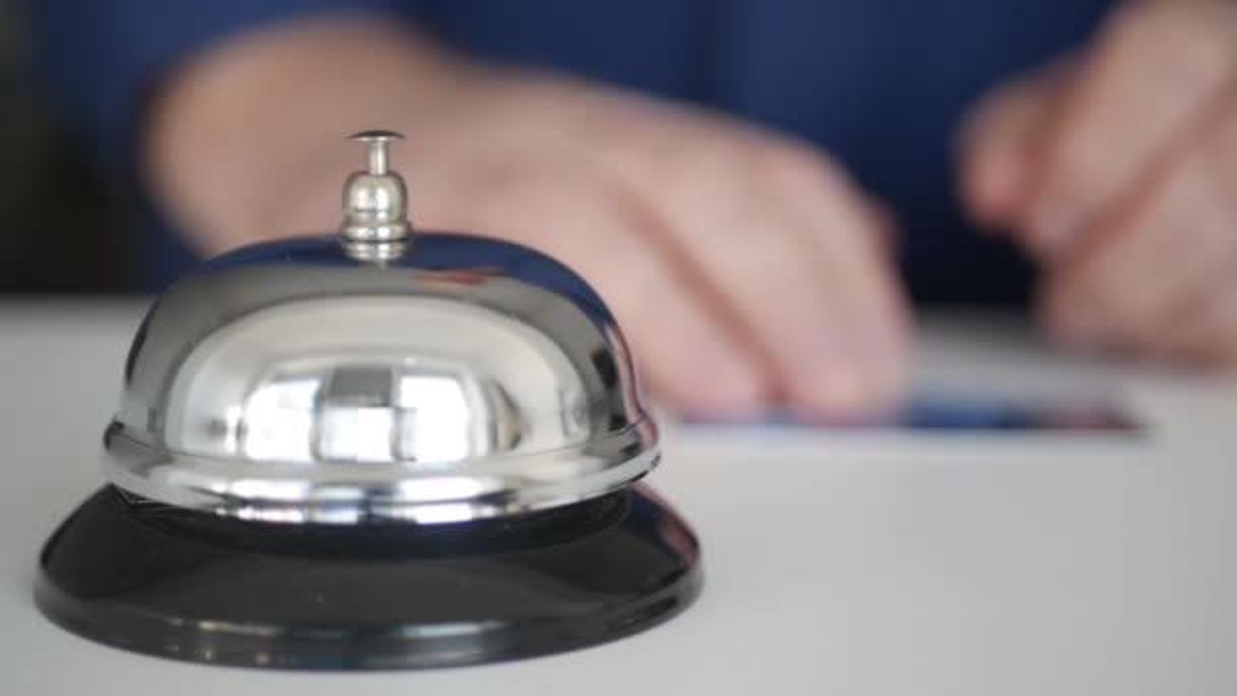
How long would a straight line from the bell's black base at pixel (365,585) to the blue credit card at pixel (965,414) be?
~17.2cm
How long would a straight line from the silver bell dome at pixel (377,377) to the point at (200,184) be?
~34.0cm
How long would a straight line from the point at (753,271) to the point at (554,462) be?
~16.6cm
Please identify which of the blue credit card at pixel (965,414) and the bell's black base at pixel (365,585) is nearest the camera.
the bell's black base
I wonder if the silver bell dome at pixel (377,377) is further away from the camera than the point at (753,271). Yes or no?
no
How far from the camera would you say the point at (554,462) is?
~34.4cm
